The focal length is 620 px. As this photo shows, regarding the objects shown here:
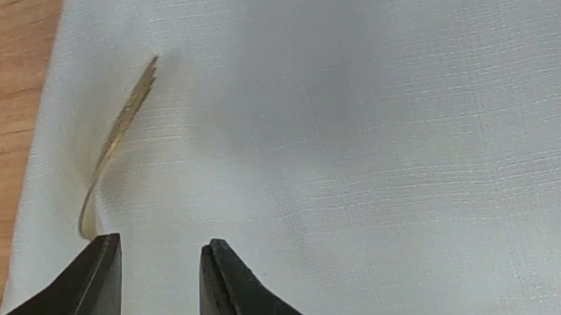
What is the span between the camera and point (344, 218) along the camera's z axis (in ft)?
0.601

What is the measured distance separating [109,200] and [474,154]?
0.349 ft

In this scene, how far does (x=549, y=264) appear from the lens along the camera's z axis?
0.181m

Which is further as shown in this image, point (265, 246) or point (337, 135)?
point (265, 246)

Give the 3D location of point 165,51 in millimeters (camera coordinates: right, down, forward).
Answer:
(-31, -29, 164)

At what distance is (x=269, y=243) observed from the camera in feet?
0.630

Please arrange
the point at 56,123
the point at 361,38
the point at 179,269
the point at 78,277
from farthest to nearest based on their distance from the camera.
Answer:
the point at 179,269
the point at 56,123
the point at 361,38
the point at 78,277

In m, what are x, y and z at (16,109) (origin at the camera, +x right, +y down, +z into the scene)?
(-0.081, -0.015, 0.181)

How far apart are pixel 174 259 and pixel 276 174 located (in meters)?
0.050

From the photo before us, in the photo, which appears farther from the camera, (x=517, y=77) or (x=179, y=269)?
(x=179, y=269)

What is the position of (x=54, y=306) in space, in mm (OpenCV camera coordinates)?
(-35, 24, 92)

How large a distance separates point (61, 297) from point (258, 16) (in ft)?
0.292

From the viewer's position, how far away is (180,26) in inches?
6.32

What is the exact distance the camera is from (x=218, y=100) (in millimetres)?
170

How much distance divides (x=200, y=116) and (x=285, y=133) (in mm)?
24

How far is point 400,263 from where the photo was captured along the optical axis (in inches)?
7.43

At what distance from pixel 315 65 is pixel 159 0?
1.70 inches

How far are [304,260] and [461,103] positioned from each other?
2.58 inches

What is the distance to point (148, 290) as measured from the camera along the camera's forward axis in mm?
210

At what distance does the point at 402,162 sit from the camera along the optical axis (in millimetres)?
172

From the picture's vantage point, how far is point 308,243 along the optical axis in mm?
190

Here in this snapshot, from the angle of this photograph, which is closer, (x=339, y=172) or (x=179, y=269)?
(x=339, y=172)

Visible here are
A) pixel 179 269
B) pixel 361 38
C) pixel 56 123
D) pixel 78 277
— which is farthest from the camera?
pixel 179 269
